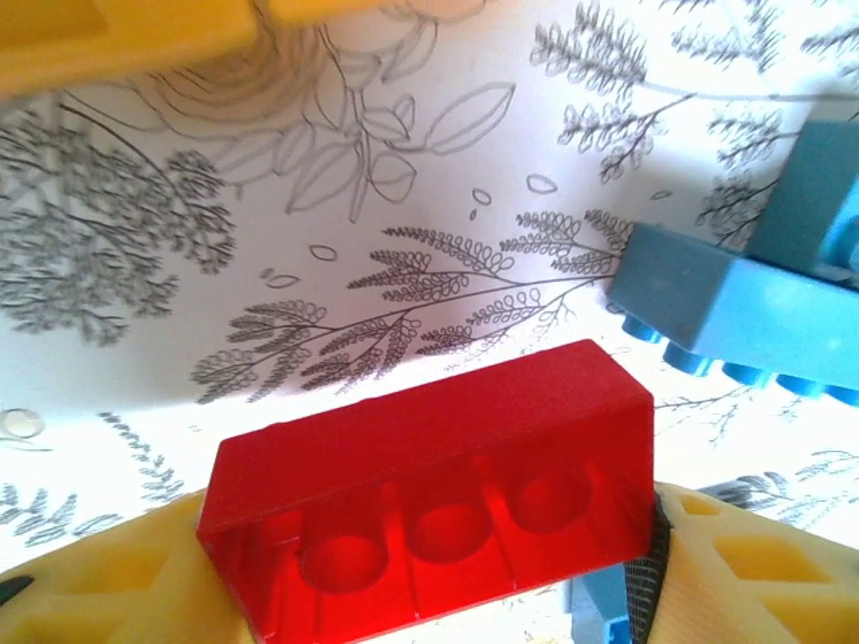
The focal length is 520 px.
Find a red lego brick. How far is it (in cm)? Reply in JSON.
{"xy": [430, 497], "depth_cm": 7.6}
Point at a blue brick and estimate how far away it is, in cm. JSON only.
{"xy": [752, 309], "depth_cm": 9.5}
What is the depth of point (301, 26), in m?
0.091
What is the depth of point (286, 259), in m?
0.106
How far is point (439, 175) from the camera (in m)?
0.106
